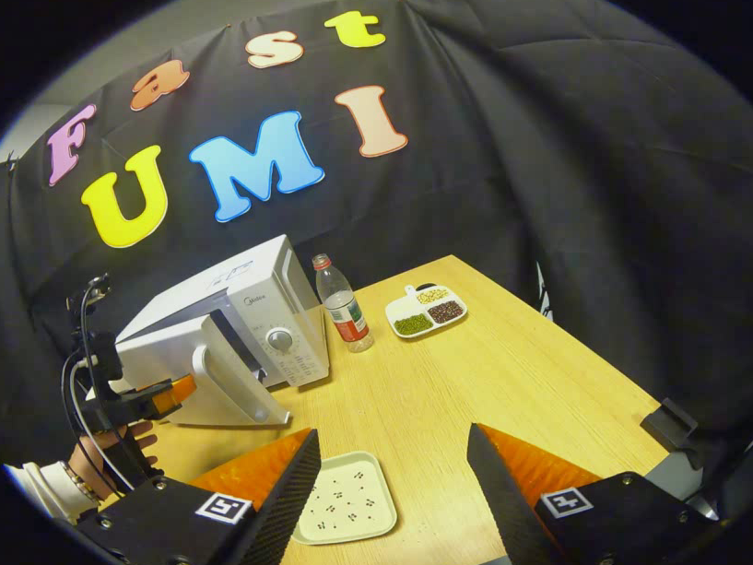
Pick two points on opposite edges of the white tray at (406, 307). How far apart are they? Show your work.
Physical span: about 16.1 cm
Opposite edges: (388, 321), (456, 294)
Span in the image = sqrt((456 - 388)^2 + (321 - 294)^2) = 73 px
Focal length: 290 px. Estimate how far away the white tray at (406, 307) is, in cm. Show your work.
Distance = focal length * physical span / span in the image = 290 * 16.1 / 73 = 64.0 cm
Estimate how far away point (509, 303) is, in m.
0.566
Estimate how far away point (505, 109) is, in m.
0.597
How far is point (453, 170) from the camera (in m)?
0.771
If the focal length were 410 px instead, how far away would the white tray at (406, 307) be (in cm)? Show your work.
Distance = focal length * physical span / span in the image = 410 * 16.1 / 73 = 90.4 cm
